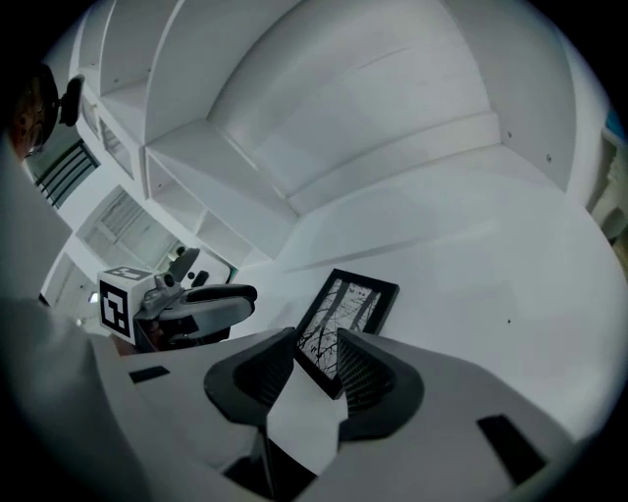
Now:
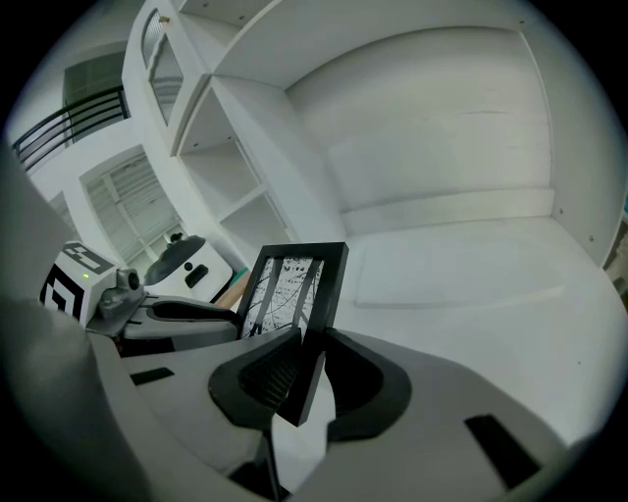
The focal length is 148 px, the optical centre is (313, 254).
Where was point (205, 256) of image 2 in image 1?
[203, 263]
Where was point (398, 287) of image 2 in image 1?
[317, 252]
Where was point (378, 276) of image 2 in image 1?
[307, 246]
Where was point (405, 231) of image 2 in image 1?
[338, 200]
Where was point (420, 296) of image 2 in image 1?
[329, 256]
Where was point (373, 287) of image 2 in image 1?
[302, 256]
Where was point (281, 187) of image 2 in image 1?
[217, 203]
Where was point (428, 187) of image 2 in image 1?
[344, 155]
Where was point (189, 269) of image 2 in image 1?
[192, 277]
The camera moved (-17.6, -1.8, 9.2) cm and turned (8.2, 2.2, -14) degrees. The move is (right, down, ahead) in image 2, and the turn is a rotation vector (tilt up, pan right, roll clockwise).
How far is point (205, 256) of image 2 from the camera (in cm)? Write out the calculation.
Same point in image 1: (203, 263)
Lens distortion: too large to triangulate
Depth ≈ 85.5 cm
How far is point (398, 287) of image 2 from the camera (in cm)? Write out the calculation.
Same point in image 1: (317, 252)
Lens distortion: too large to triangulate
Depth ≈ 26.1 cm
